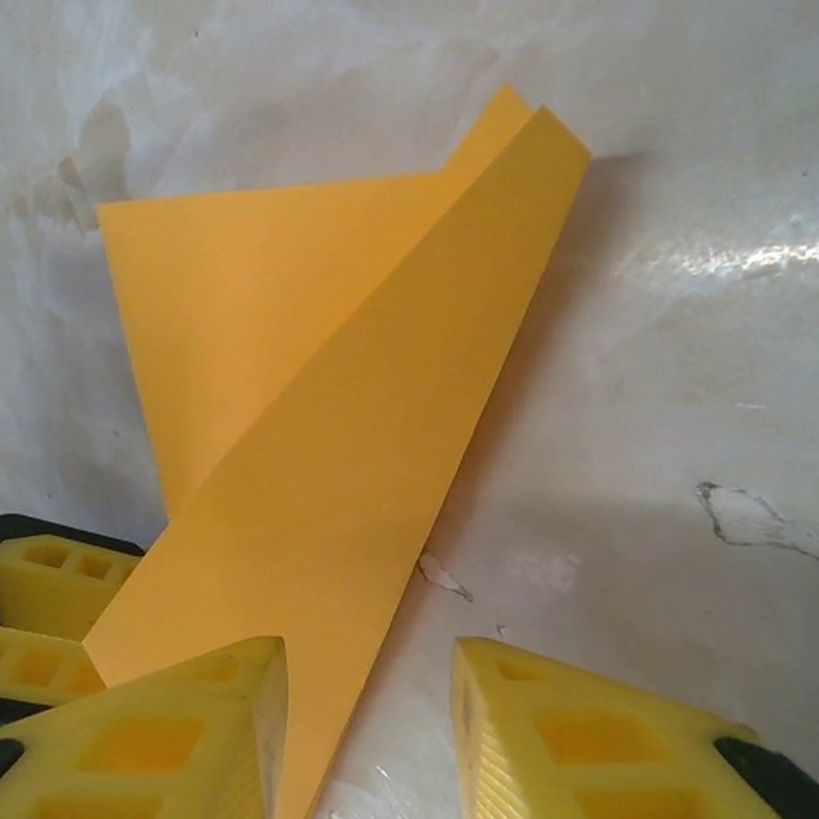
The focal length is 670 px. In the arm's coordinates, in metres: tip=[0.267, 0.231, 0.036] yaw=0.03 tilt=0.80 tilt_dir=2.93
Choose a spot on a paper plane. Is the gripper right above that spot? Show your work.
Paper plane: pixel (331, 393)
Spot straight below the gripper: (480, 598)
Offset right in the picture ≈ -0.013 m
Offset up in the picture ≈ 0.036 m
Picture right, in the arm's axes = (cos(yaw), sin(yaw)) = (cos(0.03), sin(0.03)) = (1.000, 0.030)
Picture up, in the arm's axes = (-sin(yaw), cos(yaw)) = (-0.030, 1.000)
Move = offset right · picture right + offset up · picture up = -0.013 · (1.000, 0.030) + 0.036 · (-0.030, 1.000) = (-0.014, 0.036) m
Goal = tip + move = (0.267, 0.231) + (-0.014, 0.036) = (0.253, 0.267) m
Length of the move = √((-0.014)² + 0.036²) = 0.039 m
Lined up (within 0.02 m)? 0.039 ≥ 0.02, so no
